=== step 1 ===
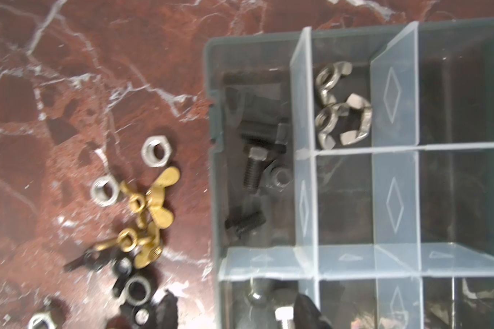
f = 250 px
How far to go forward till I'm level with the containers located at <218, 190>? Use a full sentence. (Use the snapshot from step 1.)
Moving straight along its axis, the tool tip reaches the level of the containers located at <218, 190> after 8.6 cm.
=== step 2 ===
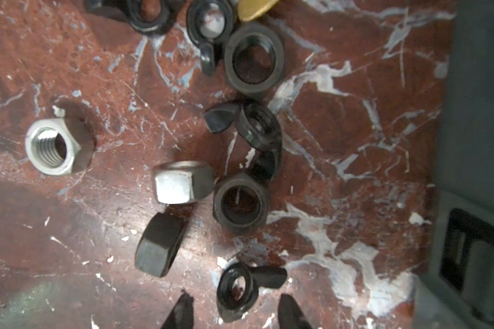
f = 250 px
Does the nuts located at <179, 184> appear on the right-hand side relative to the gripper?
no
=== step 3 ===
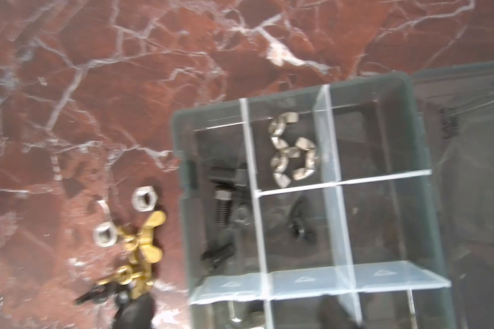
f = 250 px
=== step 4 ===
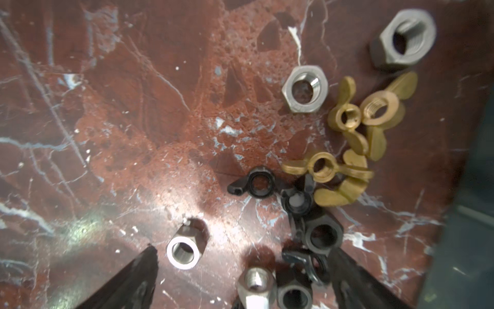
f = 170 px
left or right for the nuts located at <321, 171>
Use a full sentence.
To line up with the nuts located at <321, 171>, the gripper must shift right.
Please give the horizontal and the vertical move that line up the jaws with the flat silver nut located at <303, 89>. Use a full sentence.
To point right at the flat silver nut located at <303, 89>, I need to shift 4.0 cm to the right and 7.3 cm up.
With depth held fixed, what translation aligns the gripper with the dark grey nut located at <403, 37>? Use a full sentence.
The planar move that aligns the end effector with the dark grey nut located at <403, 37> is 9.4 cm to the right and 9.9 cm up.
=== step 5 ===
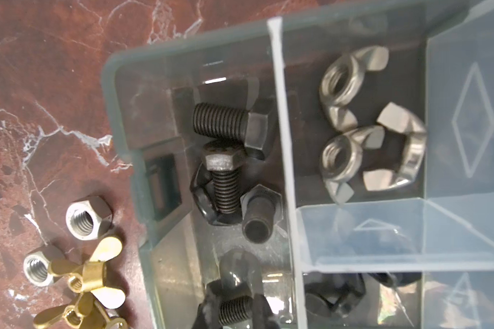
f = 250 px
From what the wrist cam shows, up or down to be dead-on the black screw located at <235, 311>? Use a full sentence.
For the fingers to point right at the black screw located at <235, 311>, the wrist-cam view says move down.
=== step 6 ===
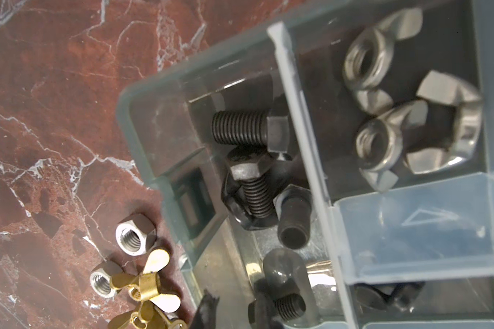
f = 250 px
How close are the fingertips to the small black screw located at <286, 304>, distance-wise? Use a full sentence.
The small black screw located at <286, 304> lies roughly 6.5 cm from the fingertips.
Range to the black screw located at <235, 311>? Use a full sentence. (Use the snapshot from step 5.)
The camera sees the black screw located at <235, 311> at a depth of 14.2 cm.
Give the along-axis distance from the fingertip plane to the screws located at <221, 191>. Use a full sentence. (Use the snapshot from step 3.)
Only counting the approach direction, the screws located at <221, 191> are forward of the fingertip plane by 13.5 cm.
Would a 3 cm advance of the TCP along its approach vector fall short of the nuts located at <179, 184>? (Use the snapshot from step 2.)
no
